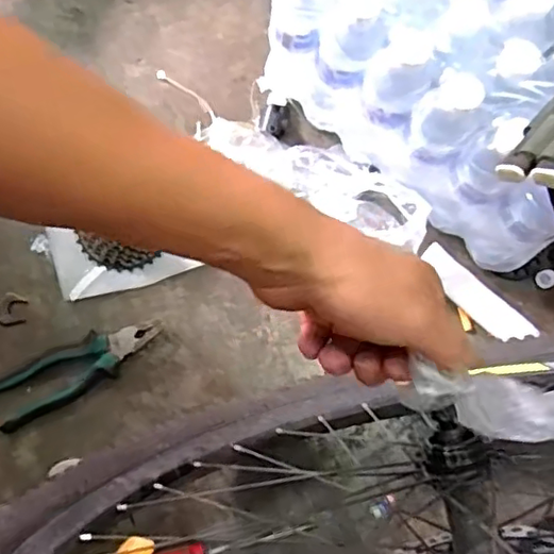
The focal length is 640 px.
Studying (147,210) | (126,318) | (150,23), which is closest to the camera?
(147,210)

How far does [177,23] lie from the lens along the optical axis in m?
0.791

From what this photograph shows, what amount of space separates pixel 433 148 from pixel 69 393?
1.460ft

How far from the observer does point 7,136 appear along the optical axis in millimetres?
262

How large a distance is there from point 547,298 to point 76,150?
0.624 m

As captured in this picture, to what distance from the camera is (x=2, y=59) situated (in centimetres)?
25.2

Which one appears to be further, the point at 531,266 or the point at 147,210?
the point at 531,266

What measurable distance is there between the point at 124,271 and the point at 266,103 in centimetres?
26.6

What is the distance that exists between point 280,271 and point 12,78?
5.96 inches

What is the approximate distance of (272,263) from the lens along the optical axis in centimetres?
31.9

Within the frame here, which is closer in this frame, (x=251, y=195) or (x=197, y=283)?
(x=251, y=195)

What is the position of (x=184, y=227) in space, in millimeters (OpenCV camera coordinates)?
(-44, -24, 299)

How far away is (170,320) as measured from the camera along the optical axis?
712 millimetres

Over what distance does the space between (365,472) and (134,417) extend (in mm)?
254

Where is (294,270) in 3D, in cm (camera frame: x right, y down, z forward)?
(0.8, -0.3, 31.9)

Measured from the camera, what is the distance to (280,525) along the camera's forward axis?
680 mm

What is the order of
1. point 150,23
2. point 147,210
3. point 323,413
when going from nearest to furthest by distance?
1. point 147,210
2. point 323,413
3. point 150,23

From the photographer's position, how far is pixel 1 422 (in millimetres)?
668

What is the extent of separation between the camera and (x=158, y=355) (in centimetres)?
69.8

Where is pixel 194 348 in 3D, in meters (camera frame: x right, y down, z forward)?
(-0.092, 0.079, 0.706)

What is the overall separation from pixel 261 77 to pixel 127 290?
0.988 feet

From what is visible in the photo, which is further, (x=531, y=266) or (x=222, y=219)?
(x=531, y=266)

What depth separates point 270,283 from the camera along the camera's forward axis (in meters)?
0.331
